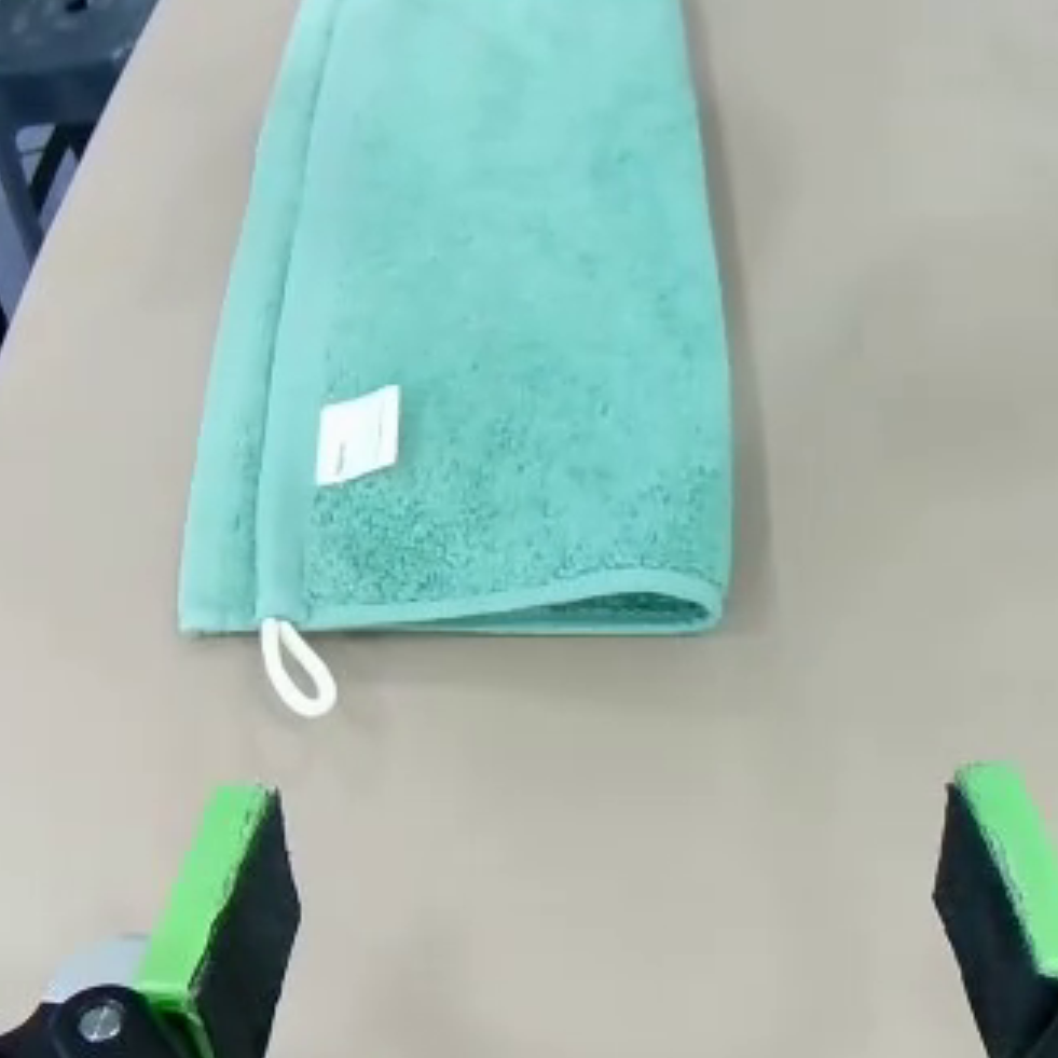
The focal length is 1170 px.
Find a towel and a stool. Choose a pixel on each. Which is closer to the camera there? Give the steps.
Towel: at (470, 331), depth ≈ 41.7 cm
Stool: at (69, 17), depth ≈ 123.5 cm
Comparison: 41.7 < 123.5
Closer to the camera: towel
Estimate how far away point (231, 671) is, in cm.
35.6
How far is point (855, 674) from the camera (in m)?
0.356
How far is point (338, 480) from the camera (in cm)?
38.6
